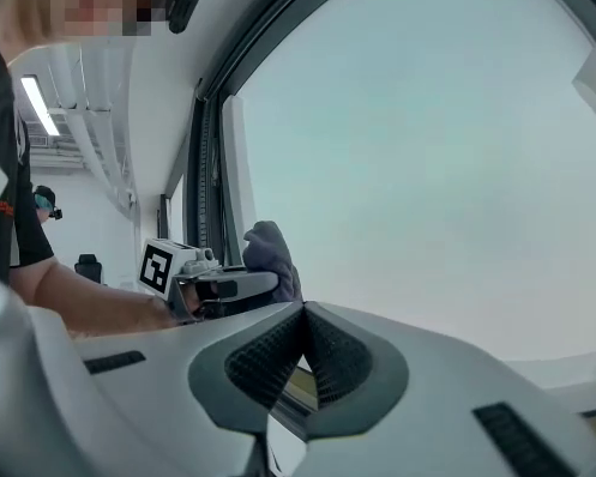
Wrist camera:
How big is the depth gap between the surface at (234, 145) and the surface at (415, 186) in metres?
0.268 metres
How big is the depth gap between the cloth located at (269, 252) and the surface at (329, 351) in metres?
0.142 metres
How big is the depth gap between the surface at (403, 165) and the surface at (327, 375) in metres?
0.127 metres
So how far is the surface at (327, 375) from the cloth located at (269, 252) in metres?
0.160 metres
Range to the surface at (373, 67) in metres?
0.201 metres
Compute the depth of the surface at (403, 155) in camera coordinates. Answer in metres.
0.209 metres
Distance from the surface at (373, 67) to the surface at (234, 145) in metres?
0.411 metres
